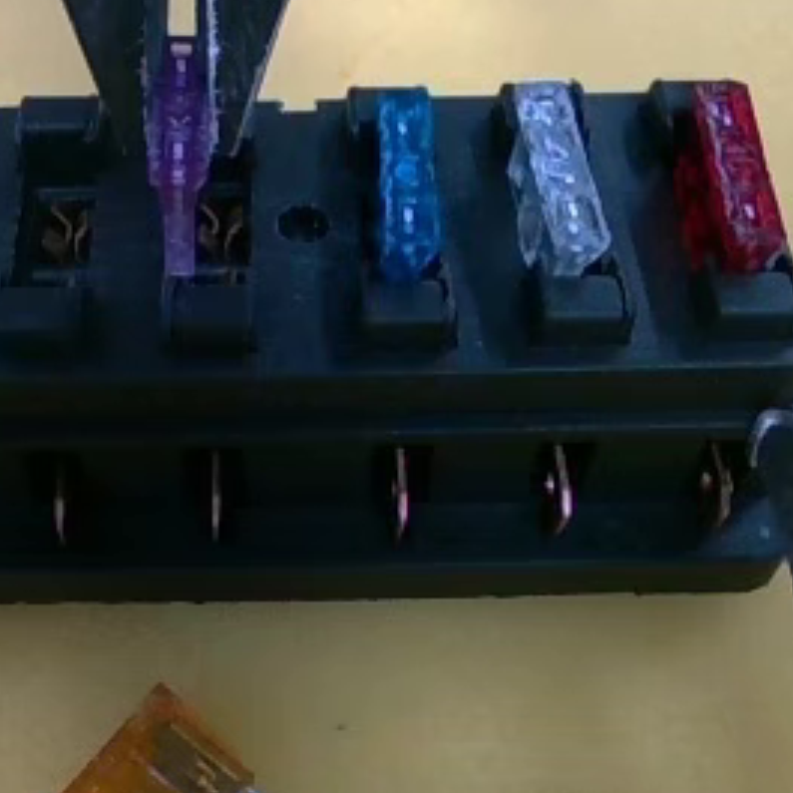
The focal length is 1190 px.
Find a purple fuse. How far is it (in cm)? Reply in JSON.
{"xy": [178, 133], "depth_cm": 10.1}
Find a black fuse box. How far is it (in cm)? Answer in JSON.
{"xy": [273, 426], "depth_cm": 10.5}
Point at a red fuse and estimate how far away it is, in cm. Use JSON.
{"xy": [731, 225], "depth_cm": 10.1}
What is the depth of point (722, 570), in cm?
11.2
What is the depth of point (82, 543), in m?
0.11
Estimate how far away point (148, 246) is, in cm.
10.9
